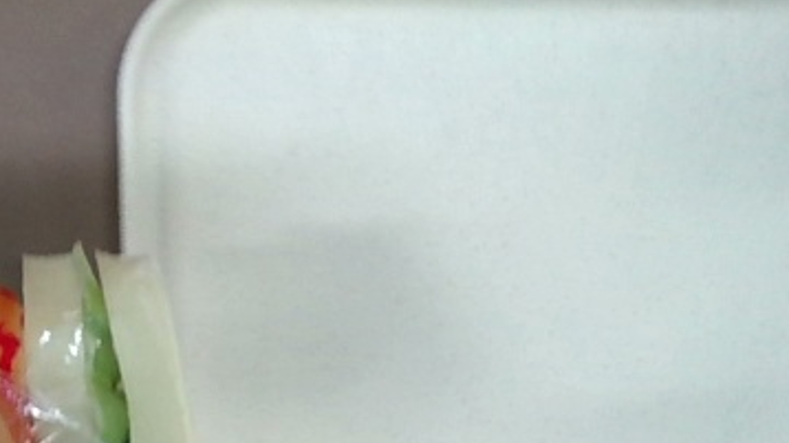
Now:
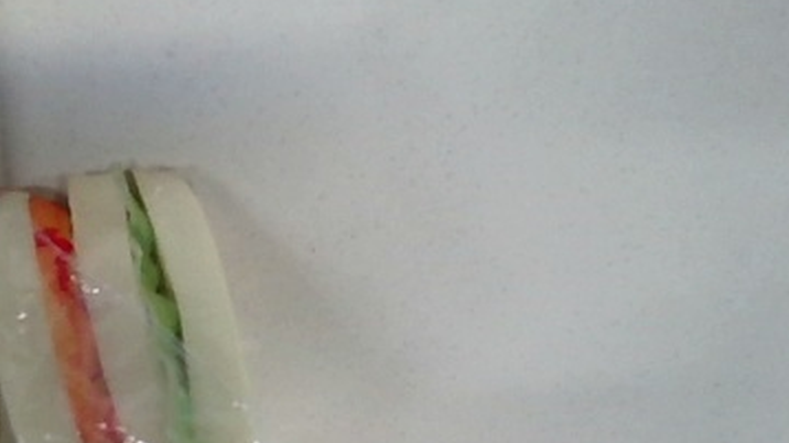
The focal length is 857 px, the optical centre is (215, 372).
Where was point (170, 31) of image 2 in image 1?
[292, 137]
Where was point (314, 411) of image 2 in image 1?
[397, 430]
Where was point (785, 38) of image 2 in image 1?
[766, 138]
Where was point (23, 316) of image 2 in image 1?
moved
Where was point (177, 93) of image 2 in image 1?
[296, 182]
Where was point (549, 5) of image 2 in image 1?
[581, 115]
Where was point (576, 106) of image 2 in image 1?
[604, 190]
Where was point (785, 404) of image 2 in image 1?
[788, 428]
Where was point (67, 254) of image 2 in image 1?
moved
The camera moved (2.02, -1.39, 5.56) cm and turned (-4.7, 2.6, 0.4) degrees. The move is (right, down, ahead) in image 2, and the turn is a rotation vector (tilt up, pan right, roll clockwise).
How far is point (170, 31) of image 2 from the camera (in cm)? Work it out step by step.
In image 1: (292, 137)
Lens distortion: small
With the camera's turn undone = (292, 137) rotated by (4.7, -2.6, -0.4) degrees = (252, 60)
Parallax in x = 252 - 170 = 82 px
Pixels from centre = 252 - 215 = 37 px
Depth = (focal length * move right - pixels from centre * move ahead) / parallax = (857 * 2.02 - 37 * 5.56) / 82 = (1731.14 - 205.72) / 82 = 1525.42 / 82 = 18.6 cm
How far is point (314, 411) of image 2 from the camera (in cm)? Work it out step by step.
In image 1: (397, 430)
Lens distortion: small
With the camera's turn undone = (397, 430) rotated by (4.7, -2.6, -0.4) degrees = (357, 358)
Parallax in y = 358 - 411 = -53 px
Pixels from centre = 358 - 372 = -14 px
Depth = (focal length * move down - pixels from centre * move ahead) / parallax = (857 * (-1.39) - (-14) * 5.56) / (-53) = (-1191.23 - (-77.84)) / (-53) = -1113.39 / (-53) = 21.0 cm
